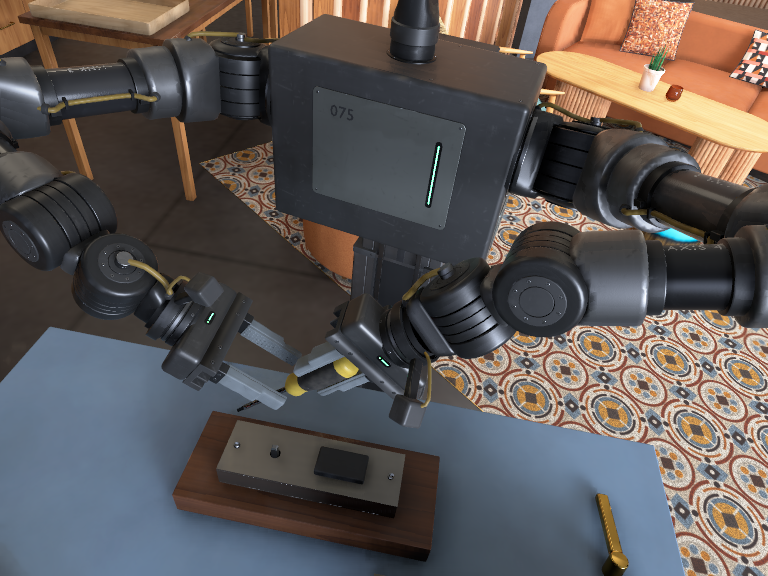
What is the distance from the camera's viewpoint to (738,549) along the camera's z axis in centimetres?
165.0

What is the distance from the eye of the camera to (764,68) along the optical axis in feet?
11.444

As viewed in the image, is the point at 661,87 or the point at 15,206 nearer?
the point at 15,206

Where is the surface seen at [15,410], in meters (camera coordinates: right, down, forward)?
(-0.585, 0.195, 0.838)

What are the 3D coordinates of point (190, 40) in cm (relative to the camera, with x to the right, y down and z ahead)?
(-27.1, -34.6, 73.8)

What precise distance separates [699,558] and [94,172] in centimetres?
313.1

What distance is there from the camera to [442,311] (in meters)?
0.469

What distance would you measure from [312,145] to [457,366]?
146.3 cm

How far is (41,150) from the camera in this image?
9.562ft

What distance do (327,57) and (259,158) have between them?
252.3 cm

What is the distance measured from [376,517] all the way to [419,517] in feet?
0.196

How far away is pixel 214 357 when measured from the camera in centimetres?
54.7

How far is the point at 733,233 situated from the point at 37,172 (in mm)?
651

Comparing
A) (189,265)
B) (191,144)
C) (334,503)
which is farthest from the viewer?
(191,144)

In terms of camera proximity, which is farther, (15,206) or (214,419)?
(214,419)

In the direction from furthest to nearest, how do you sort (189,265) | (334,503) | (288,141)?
(189,265) → (288,141) → (334,503)

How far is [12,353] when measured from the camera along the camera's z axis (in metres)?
1.919

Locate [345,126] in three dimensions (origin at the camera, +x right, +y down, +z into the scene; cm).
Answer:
(-5.3, -22.3, 72.8)

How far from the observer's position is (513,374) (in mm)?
2077

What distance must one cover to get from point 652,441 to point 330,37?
5.959ft

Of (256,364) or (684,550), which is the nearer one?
(684,550)

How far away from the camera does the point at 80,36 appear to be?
2232 mm

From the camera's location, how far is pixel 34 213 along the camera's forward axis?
493 mm
